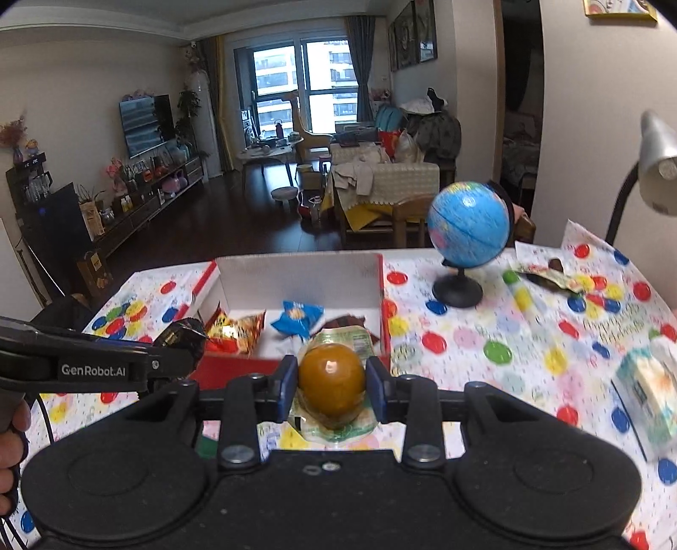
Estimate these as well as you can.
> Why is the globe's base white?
The globe's base is actually black, not white.
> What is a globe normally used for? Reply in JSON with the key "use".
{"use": "showing the Earth's geography"}
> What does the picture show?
A robotic gripper holds a brown, rounded item in clear packaging over a table with a colourful spotted cloth, an open box of snacks and a globe, with a living room behind.
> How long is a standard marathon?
About 42.2 kilometres
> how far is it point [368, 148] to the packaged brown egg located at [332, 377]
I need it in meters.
2.32 m
